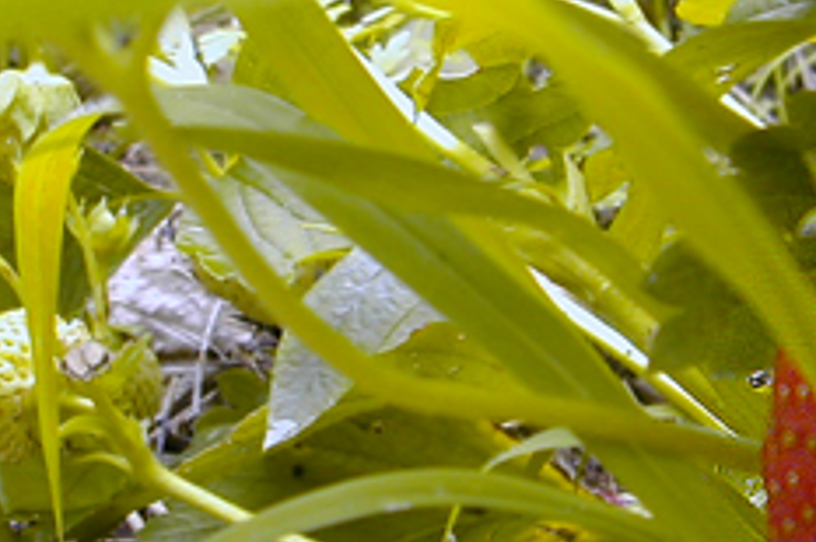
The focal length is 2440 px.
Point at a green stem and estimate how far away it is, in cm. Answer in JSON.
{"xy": [351, 351], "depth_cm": 14.0}
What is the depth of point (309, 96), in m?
0.161
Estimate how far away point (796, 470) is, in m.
0.152
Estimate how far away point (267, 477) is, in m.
0.228
